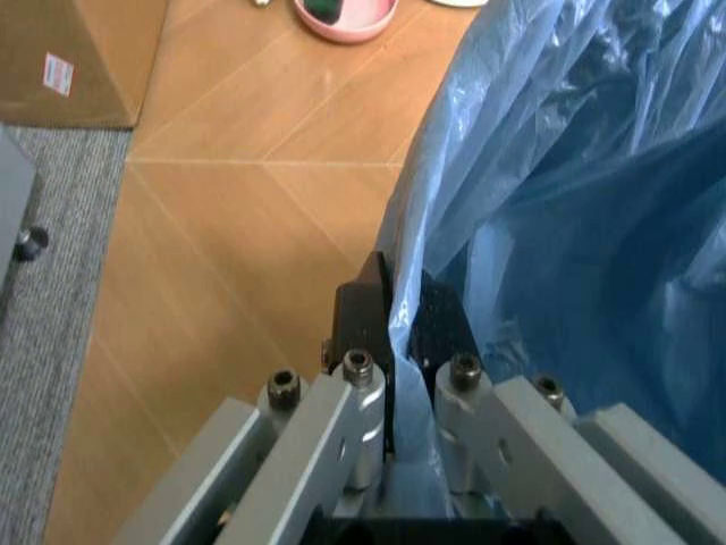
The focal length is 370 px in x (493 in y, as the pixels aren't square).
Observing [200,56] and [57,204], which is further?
[200,56]

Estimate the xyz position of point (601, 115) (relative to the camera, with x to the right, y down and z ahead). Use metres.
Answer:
(0.114, -0.057, 0.174)

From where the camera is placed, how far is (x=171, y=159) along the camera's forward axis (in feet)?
1.807

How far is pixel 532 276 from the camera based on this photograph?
0.243 m

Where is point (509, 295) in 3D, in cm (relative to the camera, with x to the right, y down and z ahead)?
(10.2, 1.1, 25.4)

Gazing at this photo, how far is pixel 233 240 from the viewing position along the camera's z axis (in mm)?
518

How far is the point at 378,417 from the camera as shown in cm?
9.4

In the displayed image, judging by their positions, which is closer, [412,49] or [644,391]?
[644,391]

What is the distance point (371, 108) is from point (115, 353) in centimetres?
47.2

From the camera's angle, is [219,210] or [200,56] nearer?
[219,210]

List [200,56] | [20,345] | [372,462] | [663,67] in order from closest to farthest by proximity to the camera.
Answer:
[372,462]
[663,67]
[20,345]
[200,56]

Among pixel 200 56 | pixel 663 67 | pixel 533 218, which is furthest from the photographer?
pixel 200 56

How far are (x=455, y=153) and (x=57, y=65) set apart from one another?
58.7 cm

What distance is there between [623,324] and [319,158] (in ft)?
1.500

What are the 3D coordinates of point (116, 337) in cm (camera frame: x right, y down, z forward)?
(-30.7, 5.9, 45.3)

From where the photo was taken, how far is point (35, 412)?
0.413 meters

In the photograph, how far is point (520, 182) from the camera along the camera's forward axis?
0.626 feet

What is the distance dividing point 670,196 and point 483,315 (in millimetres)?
114

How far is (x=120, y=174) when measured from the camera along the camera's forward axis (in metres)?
0.533

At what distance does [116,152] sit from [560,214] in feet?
1.963

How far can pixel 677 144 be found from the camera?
17.3 centimetres

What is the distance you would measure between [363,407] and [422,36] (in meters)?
0.746

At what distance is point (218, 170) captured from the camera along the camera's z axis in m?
0.555
